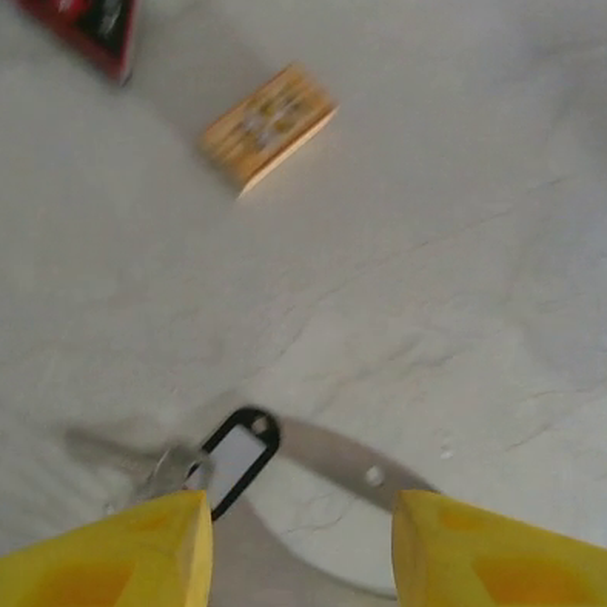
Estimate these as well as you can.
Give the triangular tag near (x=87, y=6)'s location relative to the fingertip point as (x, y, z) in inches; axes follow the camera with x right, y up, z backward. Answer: (-3.4, 6.0, -6.1)
